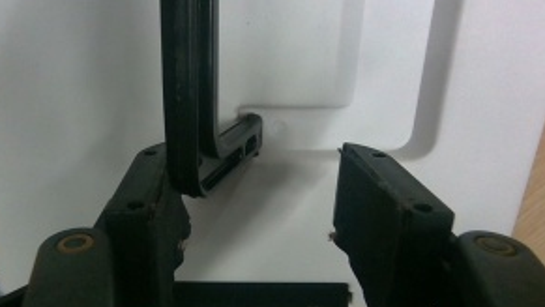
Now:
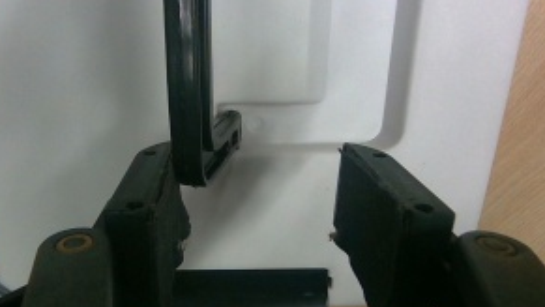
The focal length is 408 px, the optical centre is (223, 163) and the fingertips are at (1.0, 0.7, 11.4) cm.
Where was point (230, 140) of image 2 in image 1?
[244, 144]
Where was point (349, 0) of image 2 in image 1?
out of view
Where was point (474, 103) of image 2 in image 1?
[514, 110]
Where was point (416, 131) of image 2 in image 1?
[450, 139]
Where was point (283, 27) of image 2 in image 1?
[311, 26]
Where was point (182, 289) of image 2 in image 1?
[187, 300]
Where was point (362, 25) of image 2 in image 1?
[396, 25]
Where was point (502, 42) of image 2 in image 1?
out of view
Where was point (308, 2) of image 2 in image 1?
[340, 0]
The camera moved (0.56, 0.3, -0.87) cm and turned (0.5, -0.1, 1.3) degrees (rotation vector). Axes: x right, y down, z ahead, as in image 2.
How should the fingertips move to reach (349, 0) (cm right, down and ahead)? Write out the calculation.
Same point in image 1: out of view, so can't triangulate
Depth ≈ 12.1 cm
Right of the camera = (x − centre x) × depth ÷ focal length = (349 − 223) × 12.1 ÷ 408 = 3.7 cm
Down from the camera = (y − centre y) × depth ÷ focal length = (0 − 163) × 12.1 ÷ 408 = -4.8 cm
Offset = (right, down, depth) − fingertips = (3.7, -4.8, 12.1) − (1.0, 0.7, 11.4) = (2.7, -5.5, 0.7) cm
If I closed now, would that point be between the fingertips? no
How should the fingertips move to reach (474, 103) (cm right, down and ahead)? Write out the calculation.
Same point in image 1: (514, 110)
Lens distortion: small
Without the rotation = (514, 110) rotated by (-0.5, 0.1, -1.3) degrees = (513, 107)
Shift in x = 513 − 474 = 39 px
Pixels from centre = 513 − 223 = 290 px
Depth = (focal length × move right − pixels from centre × move ahead) ÷ shift = (408 × 0.56 − 290 × (-0.87)) ÷ 39 = (228.48 − (-252.3)) ÷ 39 = 480.78 ÷ 39 = 12.3 cm
Right of the camera = (x − centre x) × depth ÷ focal length = (474 − 223) × 12.3 ÷ 408 = 7.6 cm
Down from the camera = (y − centre y) × depth ÷ focal length = (103 − 163) × 12.3 ÷ 408 = -1.8 cm
Offset = (right, down, depth) − fingertips = (7.6, -1.8, 12.3) − (1.0, 0.7, 11.4) = (6.6, -2.5, 0.9) cm
If I closed now, would that point be between the fingertips? no
